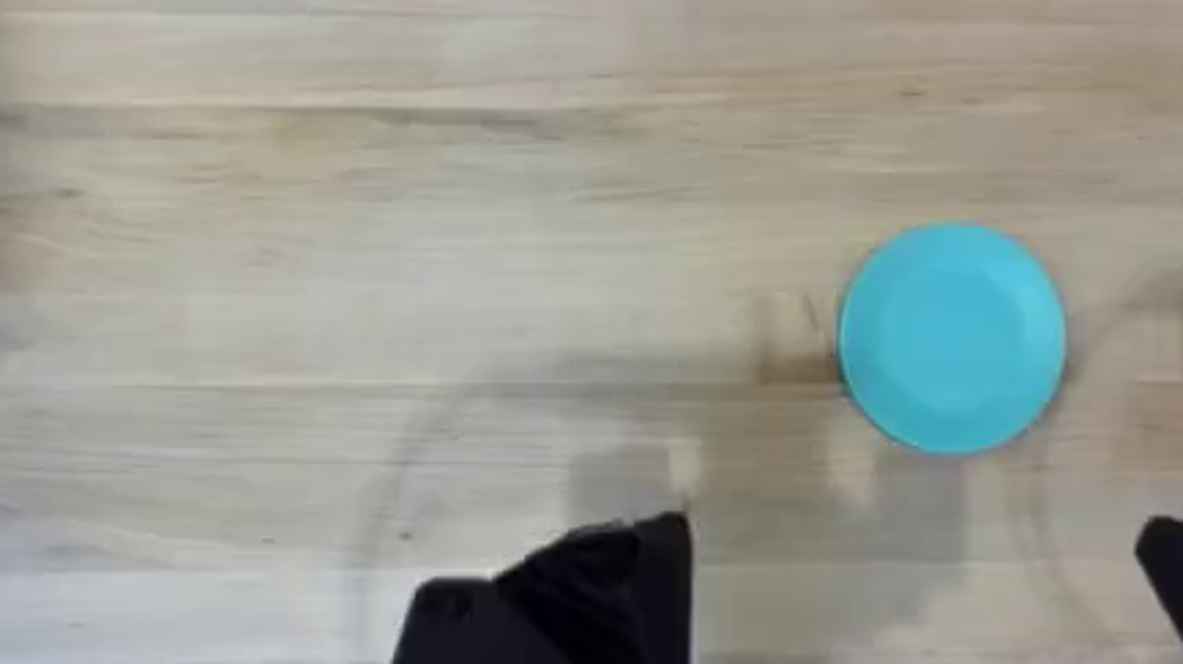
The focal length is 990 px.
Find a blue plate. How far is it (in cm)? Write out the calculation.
Position in the image: (952, 318)
Opposite edges: (952, 225), (952, 452)
Span in the image = 452 - 225 = 227 px
True span ≈ 11.4 cm
Distance = focal length * true span / span in the image = 990 * 11.4 / 227 = 49.7 cm
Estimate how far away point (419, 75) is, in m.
0.496
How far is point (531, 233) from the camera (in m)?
0.499
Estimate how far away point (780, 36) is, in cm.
50.3
